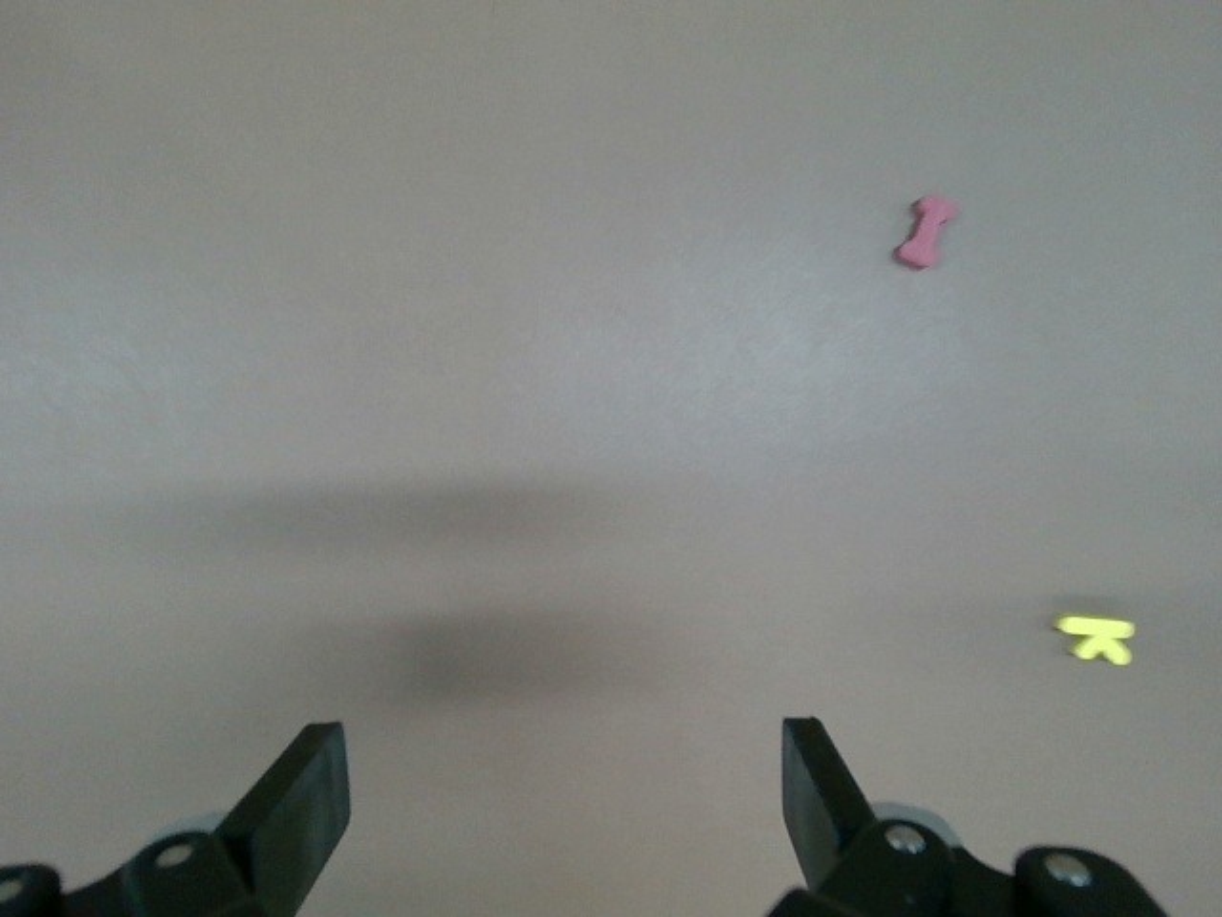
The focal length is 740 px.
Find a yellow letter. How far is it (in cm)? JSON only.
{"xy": [1095, 637], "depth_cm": 34.5}
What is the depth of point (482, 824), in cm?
36.3
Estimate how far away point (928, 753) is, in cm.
35.8
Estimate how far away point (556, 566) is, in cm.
35.4
